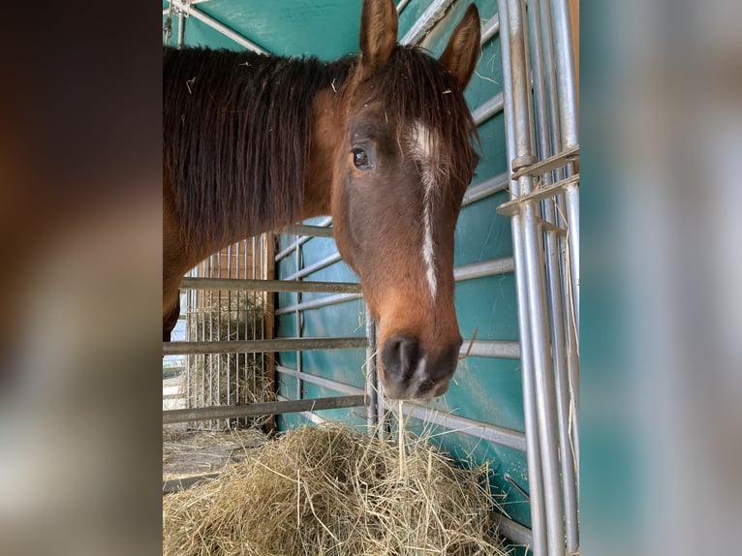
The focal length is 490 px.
sensor-to-galvanized pipe @ (260, 409) distance ... 2.1 m
